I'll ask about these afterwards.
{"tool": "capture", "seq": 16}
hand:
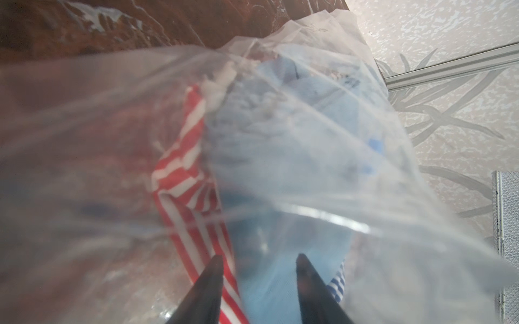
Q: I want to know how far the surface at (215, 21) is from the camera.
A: Approximately 135 millimeters.
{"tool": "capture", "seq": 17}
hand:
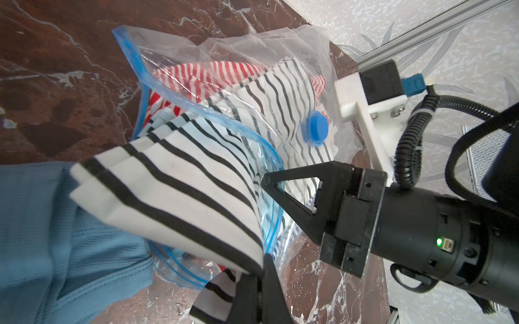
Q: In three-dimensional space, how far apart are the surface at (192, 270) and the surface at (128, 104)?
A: Approximately 163 millimeters.
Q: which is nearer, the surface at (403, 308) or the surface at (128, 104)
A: The surface at (128, 104).
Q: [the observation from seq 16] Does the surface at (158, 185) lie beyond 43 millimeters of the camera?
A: Yes.
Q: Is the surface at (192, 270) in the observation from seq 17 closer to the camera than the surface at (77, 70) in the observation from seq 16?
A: No.
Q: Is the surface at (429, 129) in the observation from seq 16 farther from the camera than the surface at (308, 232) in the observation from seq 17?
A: Yes.
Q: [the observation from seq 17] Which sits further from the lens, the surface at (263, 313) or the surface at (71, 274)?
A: The surface at (71, 274).
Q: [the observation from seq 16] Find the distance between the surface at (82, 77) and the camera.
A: Approximately 85 millimeters.
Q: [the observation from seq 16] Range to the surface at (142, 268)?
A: Approximately 103 millimeters.
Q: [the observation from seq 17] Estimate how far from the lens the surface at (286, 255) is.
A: Approximately 261 millimeters.
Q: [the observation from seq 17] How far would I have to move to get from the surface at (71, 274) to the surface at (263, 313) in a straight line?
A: Approximately 147 millimeters.
